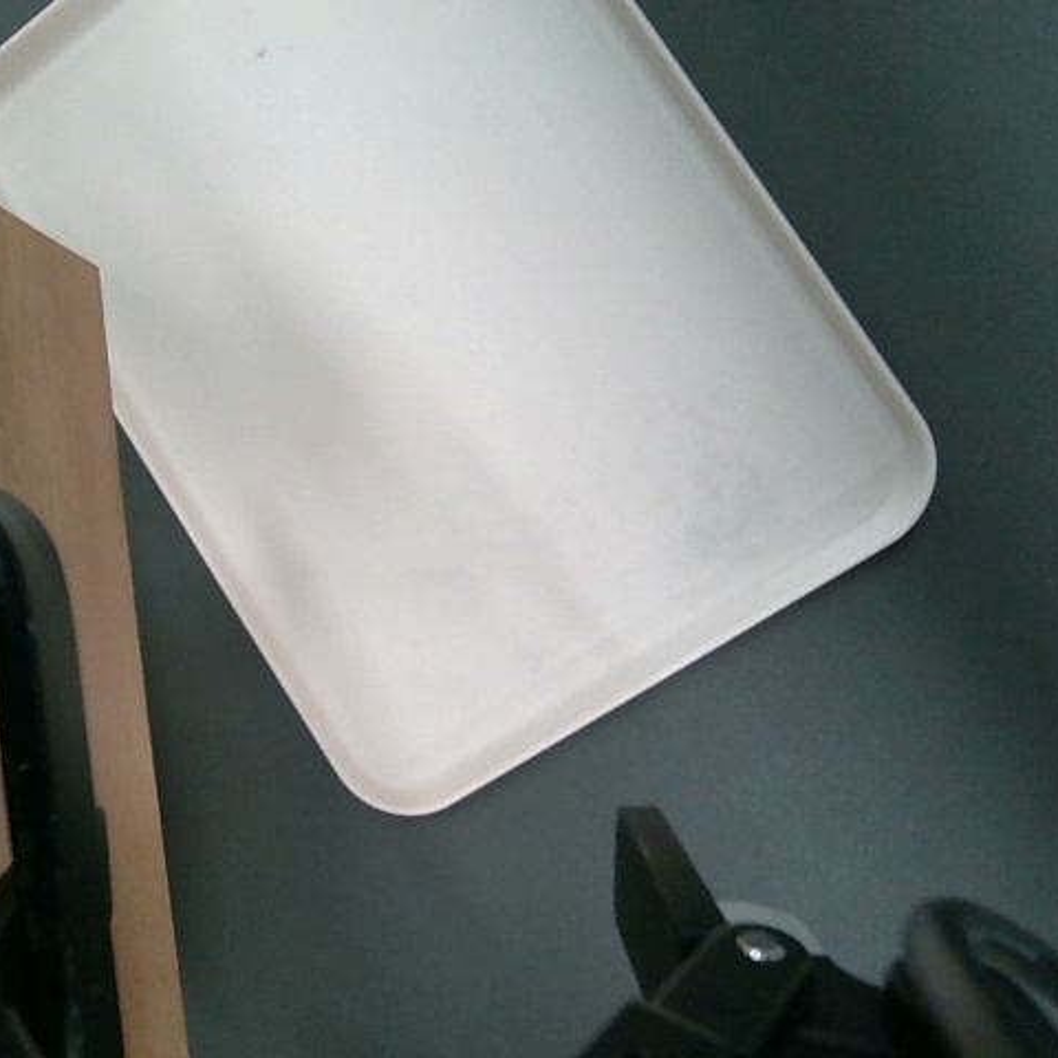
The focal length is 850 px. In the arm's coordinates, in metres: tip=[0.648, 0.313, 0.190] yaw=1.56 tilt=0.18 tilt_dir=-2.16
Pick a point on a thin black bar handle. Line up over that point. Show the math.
Thin black bar handle: at (49, 664)
Spot straight below the gripper: (464, 642)
Offset right in the image ≈ -0.029 m
Offset up in the image ≈ 0.038 m (as if seen from straight overhead; perspective puts the point's pixel below the landing spot)
Image right, in the arm's axes = (cos(yaw), sin(yaw)) = (cos(1.56), sin(1.56)) = (0.011, 1.000)
Image up, in the arm's axes = (-sin(yaw), cos(yaw)) = (-1.000, 0.011)
Move = offset right · image right + offset up · image up = -0.029 · (0.011, 1.000) + 0.038 · (-1.000, 0.011) = (-0.038, -0.029) m
Target = tip + move = (0.648, 0.313) + (-0.038, -0.029) = (0.610, 0.284) m
Length of the move = √((-0.038)² + (-0.029)²) = 0.048 m
Lined up to begin with (within 0.02 m)? 0.048 ≥ 0.02, so no
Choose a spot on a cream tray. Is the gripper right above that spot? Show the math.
Cream tray: at (444, 375)
Spot straight below the gripper: (464, 642)
Offset right in the image ≈ -0.006 m
Offset up in the image ≈ 0.111 m
Image right, in the arm's axes = (cos(yaw), sin(yaw)) = (cos(1.56), sin(1.56)) = (0.011, 1.000)
Image up, in the arm's axes = (-sin(yaw), cos(yaw)) = (-1.000, 0.011)
Move = offset right · image right + offset up · image up = -0.006 · (0.011, 1.000) + 0.111 · (-1.000, 0.011) = (-0.111, -0.005) m
Target = tip + move = (0.648, 0.313) + (-0.111, -0.005) = (0.537, 0.308) m
Length of the move = √((-0.111)² + (-0.005)²) = 0.111 m
Lined up (within 0.02 m)? 0.111 ≥ 0.02, so no
